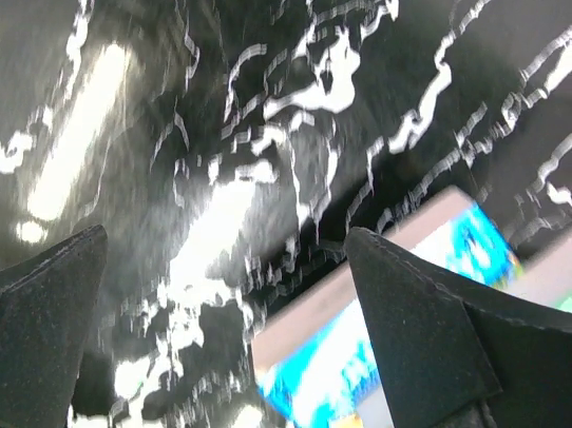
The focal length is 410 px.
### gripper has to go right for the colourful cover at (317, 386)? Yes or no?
Yes.

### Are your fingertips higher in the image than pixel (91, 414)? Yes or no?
Yes.

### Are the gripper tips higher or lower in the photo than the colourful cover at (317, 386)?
Higher.

